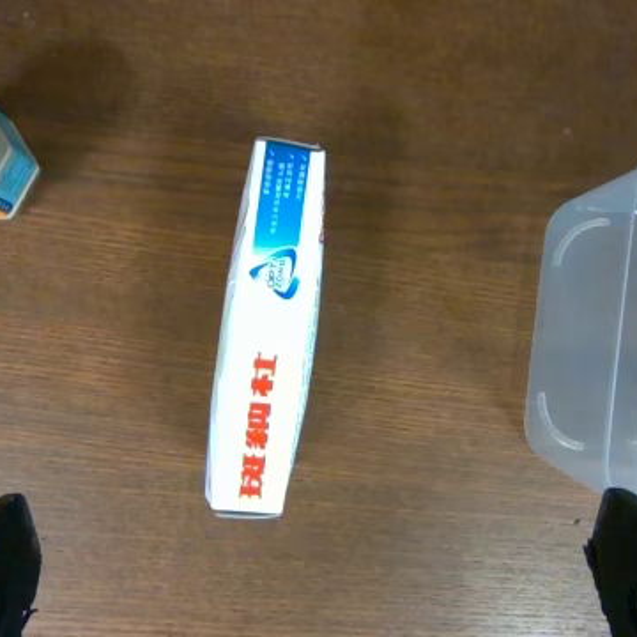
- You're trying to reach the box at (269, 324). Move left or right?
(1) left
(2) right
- (1)
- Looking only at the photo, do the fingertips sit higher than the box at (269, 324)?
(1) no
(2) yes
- (1)
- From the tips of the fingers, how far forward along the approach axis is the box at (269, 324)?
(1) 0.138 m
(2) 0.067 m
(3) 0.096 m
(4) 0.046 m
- (3)
